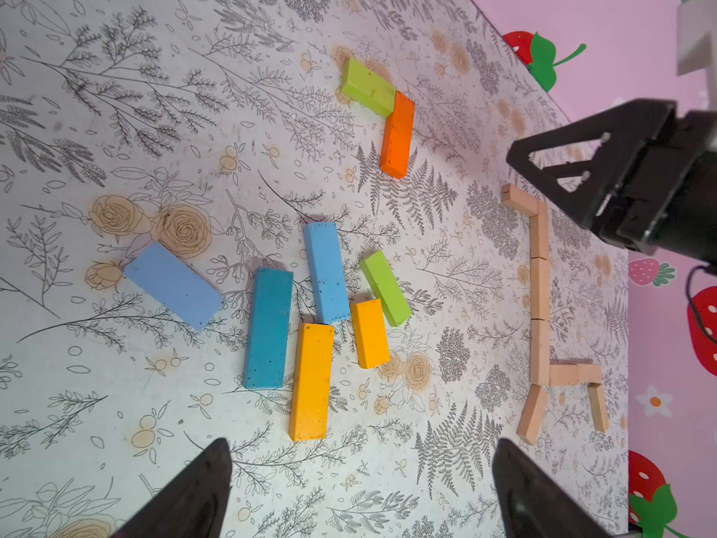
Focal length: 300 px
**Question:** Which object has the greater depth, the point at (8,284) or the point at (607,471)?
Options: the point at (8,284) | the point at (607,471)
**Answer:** the point at (607,471)

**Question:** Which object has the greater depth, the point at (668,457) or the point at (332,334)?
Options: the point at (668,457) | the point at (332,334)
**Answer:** the point at (668,457)

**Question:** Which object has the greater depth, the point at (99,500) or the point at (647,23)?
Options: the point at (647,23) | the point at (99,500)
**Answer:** the point at (647,23)

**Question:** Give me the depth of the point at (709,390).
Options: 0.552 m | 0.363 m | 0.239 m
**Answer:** 0.552 m

